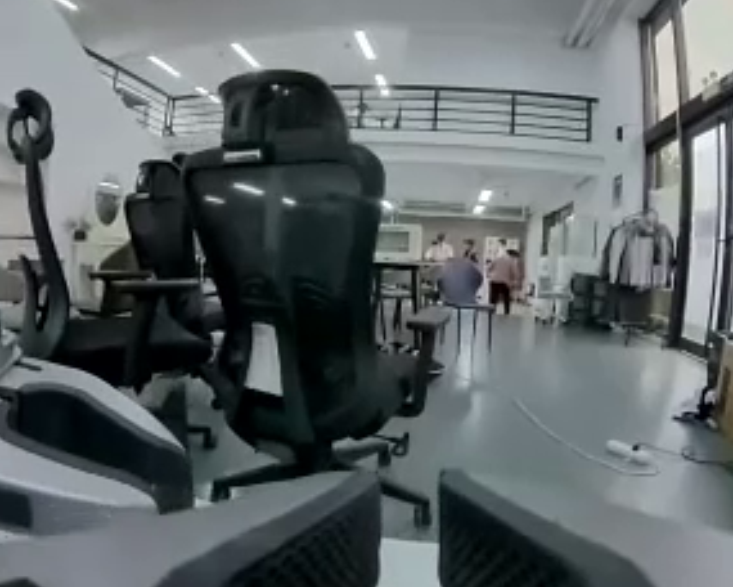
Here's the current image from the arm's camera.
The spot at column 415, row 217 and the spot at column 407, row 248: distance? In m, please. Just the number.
4.60
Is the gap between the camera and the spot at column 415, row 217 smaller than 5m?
no
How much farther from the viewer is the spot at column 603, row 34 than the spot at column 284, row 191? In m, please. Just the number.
4.02
